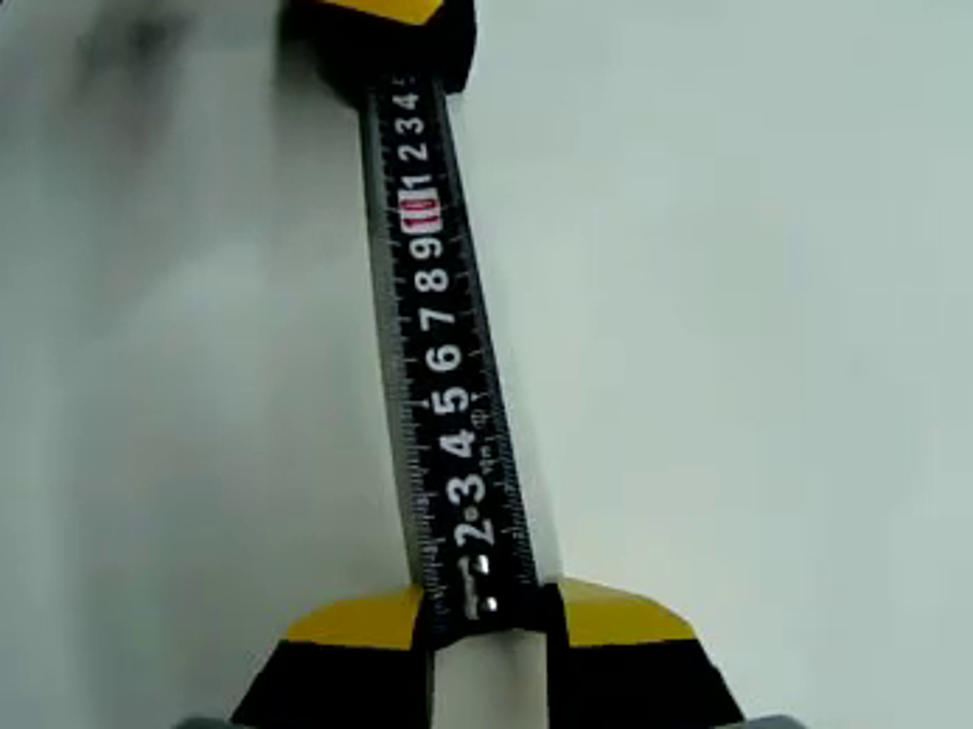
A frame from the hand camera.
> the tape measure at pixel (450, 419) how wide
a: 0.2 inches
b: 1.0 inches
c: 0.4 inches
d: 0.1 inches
b
